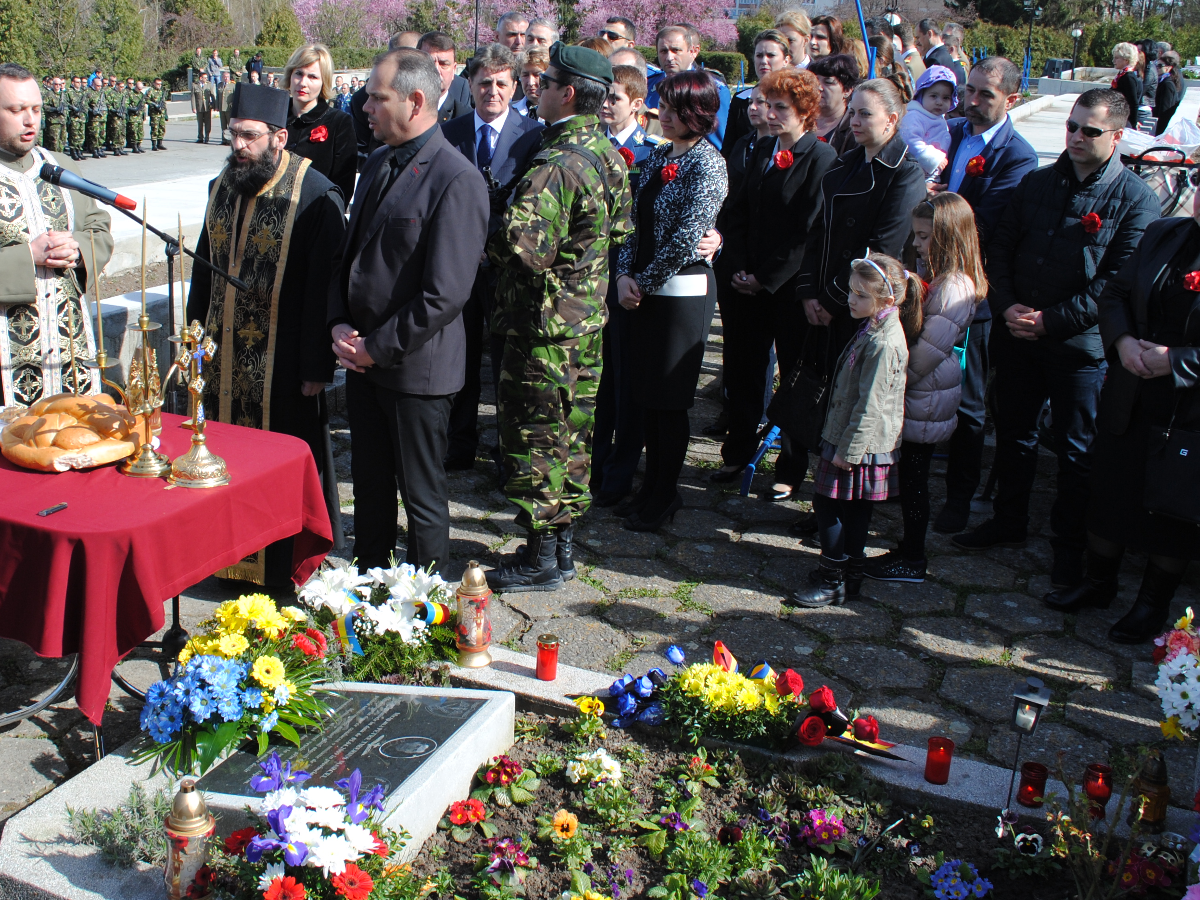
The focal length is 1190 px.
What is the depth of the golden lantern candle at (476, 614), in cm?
397.9
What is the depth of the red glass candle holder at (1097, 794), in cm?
309.4
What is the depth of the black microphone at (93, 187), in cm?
359.0
